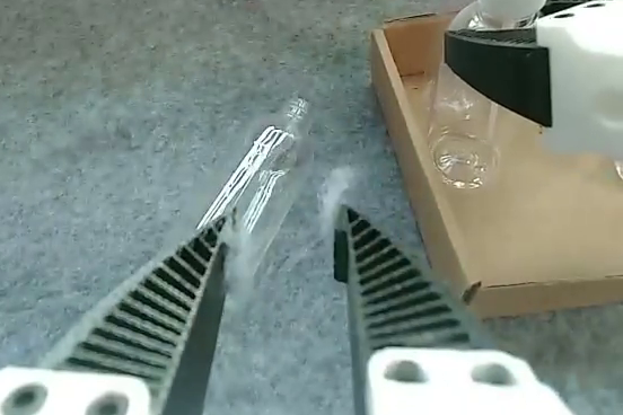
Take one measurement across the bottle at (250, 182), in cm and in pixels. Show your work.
Actual size ≈ 4.1 cm
Edges: (227, 171), (291, 204)
Size in the image = √((291 - 227)² + (204 - 171)²) = 72 px
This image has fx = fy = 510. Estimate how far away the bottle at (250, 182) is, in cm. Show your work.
Distance from the camera = focal length × actual size / size in the image = 510 × 4.1 / 72 = 29.0 cm
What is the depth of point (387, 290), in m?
0.097
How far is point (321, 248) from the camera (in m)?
0.251
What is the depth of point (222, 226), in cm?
12.5
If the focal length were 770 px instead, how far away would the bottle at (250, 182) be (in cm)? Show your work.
Distance from the camera = focal length × actual size / size in the image = 770 × 4.1 / 72 = 43.8 cm
